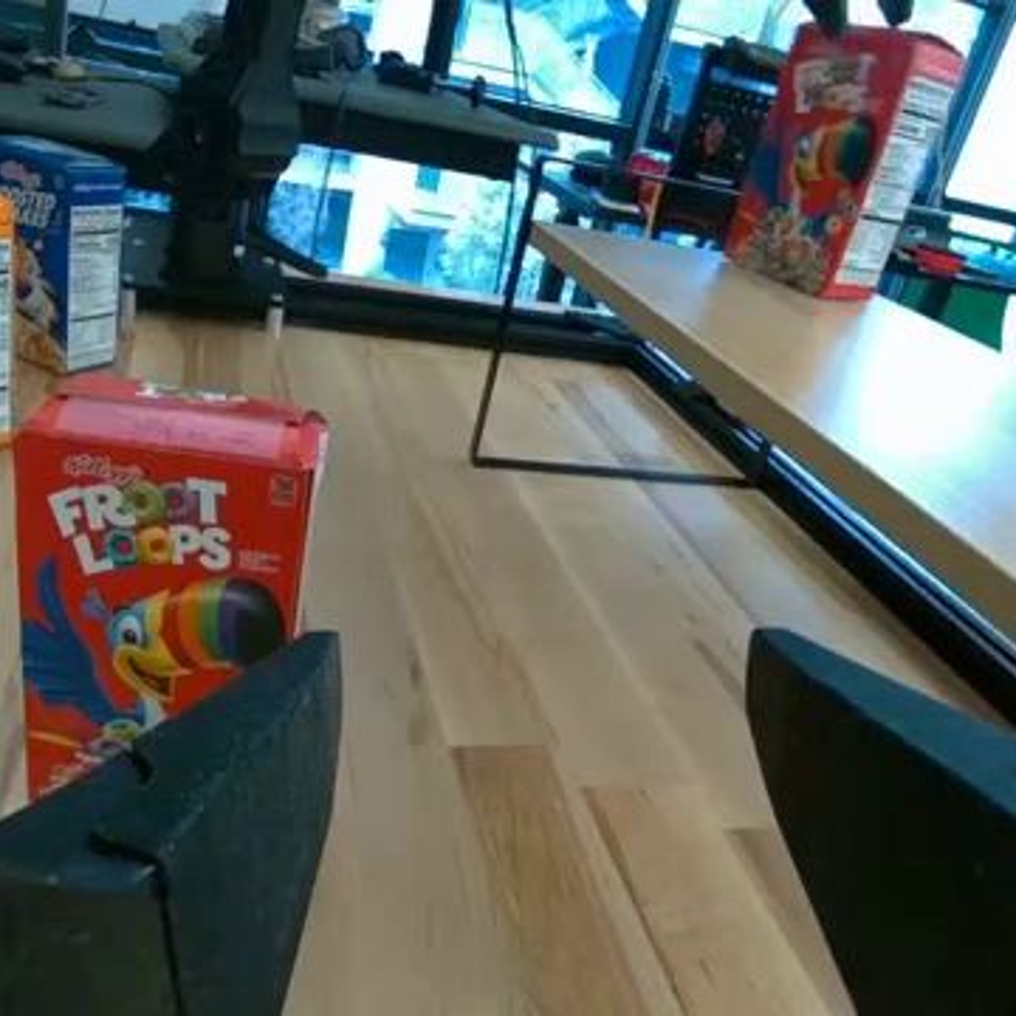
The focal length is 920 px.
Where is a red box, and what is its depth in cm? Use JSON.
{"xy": [165, 478], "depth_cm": 22.7}
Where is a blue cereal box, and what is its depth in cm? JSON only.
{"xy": [66, 184], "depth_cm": 50.0}
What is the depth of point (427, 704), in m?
0.350
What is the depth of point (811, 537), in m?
0.568
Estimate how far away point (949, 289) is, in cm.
292.7
